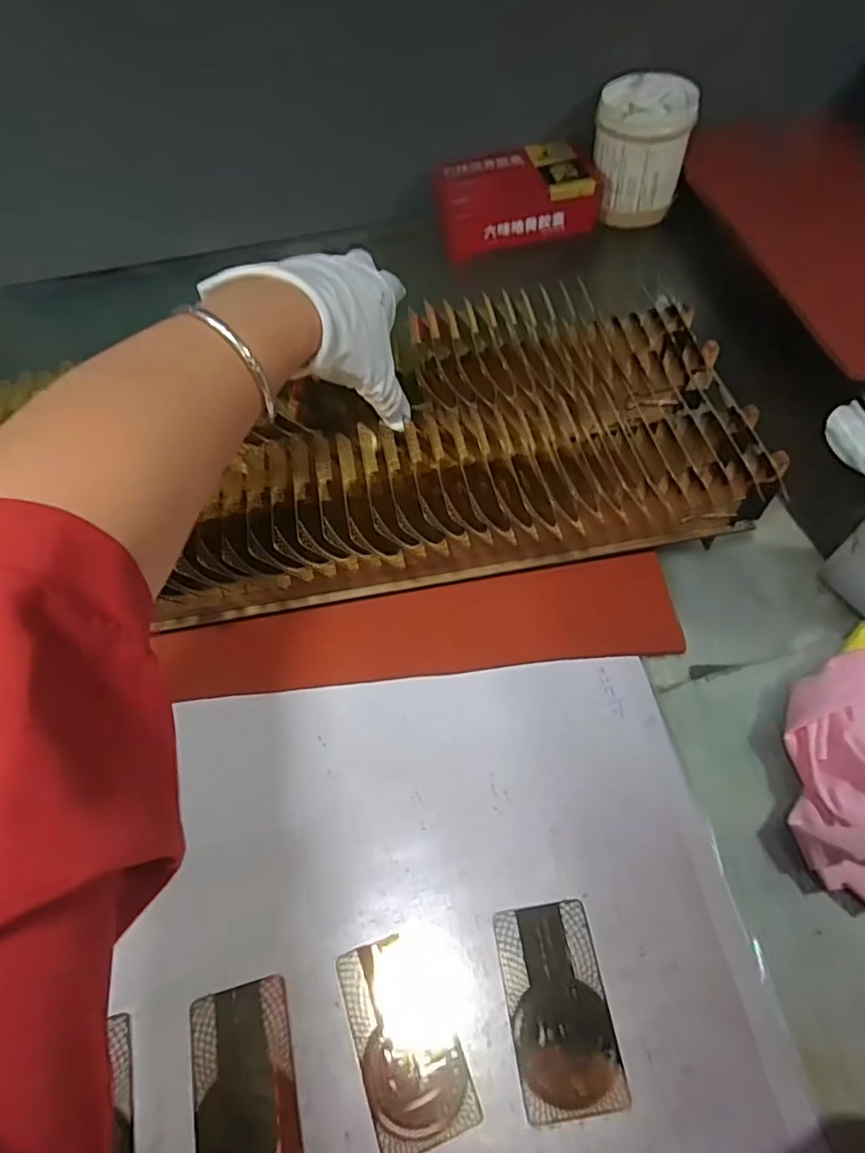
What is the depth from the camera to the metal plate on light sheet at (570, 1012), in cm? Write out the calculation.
Edge pixels: (538, 905), (581, 1119)
Real size across the line of sight ≈ 10.9 cm
Size in pixels = √((581 - 538)² + (1119 - 905)²) = 218 px
Focal length ≈ 610 px
Depth = focal length · real size / size in pixels = 610 · 10.9 / 218 = 30.5 cm
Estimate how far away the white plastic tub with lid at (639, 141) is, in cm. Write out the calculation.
Edge pixels: (654, 72), (627, 229)
Real size across the line of sight ≈ 16.6 cm
Size in pixels = √((654 - 627)² + (229 - 72)²) = 159 px
Depth = focal length · real size / size in pixels = 610 · 16.6 / 159 = 63.7 cm
